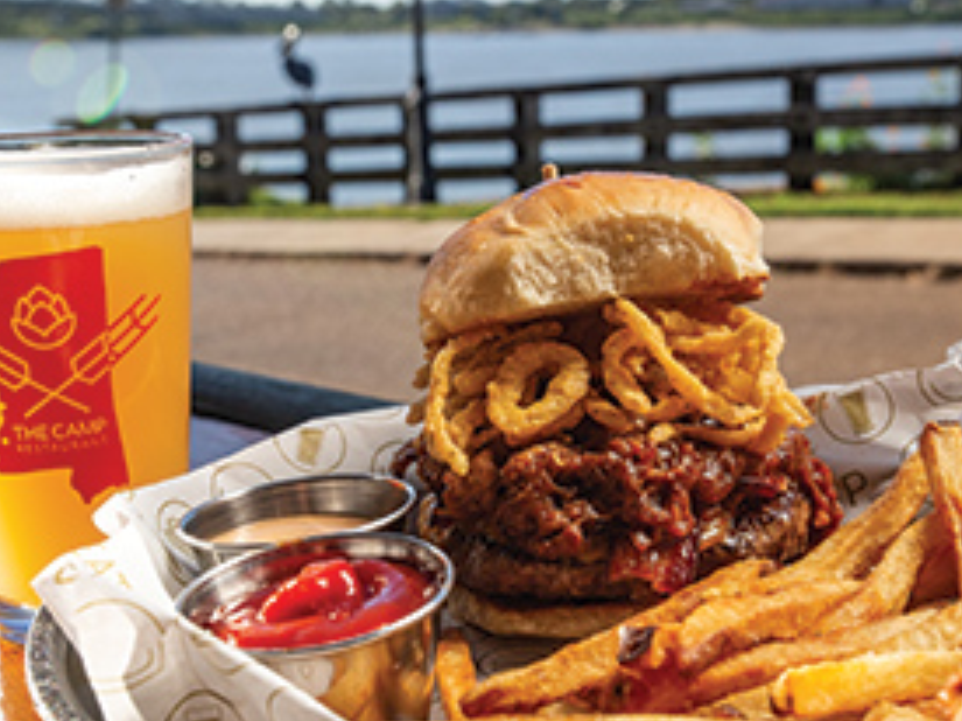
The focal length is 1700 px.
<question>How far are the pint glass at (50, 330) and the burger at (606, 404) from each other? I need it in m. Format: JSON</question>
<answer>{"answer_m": 0.161}</answer>
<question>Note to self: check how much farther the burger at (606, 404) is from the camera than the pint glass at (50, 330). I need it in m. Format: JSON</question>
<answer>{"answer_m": 0.070}</answer>
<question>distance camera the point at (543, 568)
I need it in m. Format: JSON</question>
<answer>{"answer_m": 0.500}</answer>
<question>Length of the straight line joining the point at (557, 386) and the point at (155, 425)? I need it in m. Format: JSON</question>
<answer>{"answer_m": 0.116}</answer>
